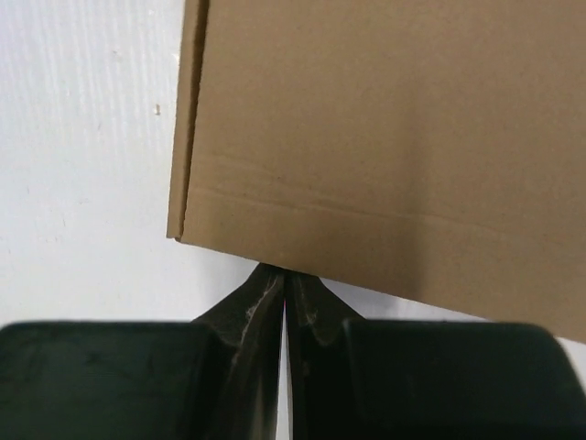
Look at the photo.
In camera coordinates, the spot at pixel (384, 127) has a depth of 103 mm.
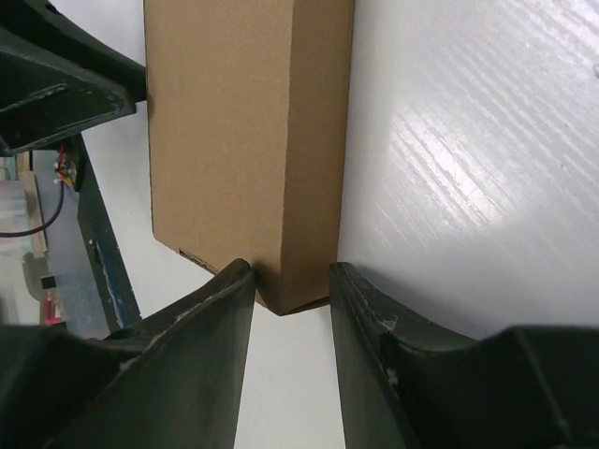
In camera coordinates, the spot at pixel (591, 294) has a depth of 93 mm.
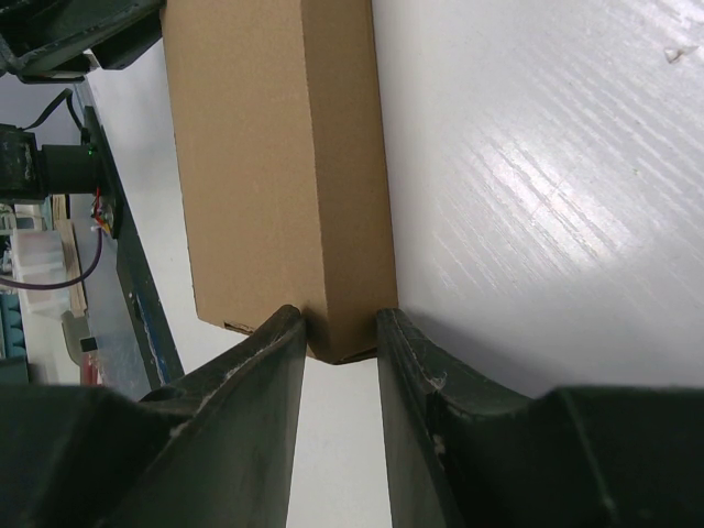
In camera coordinates, the spot at pixel (108, 279) has a depth of 650 mm.
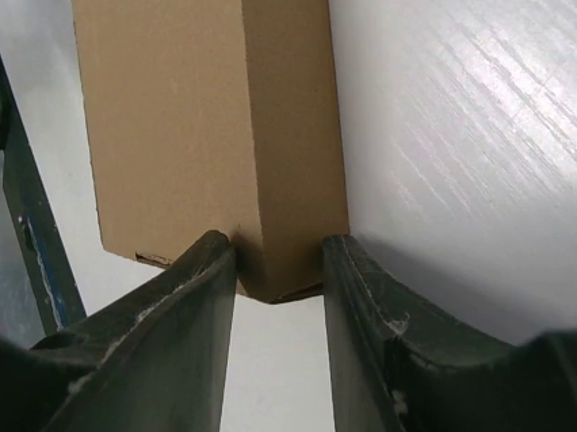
In camera coordinates, the spot at pixel (428, 84) has a depth of 127 mm.
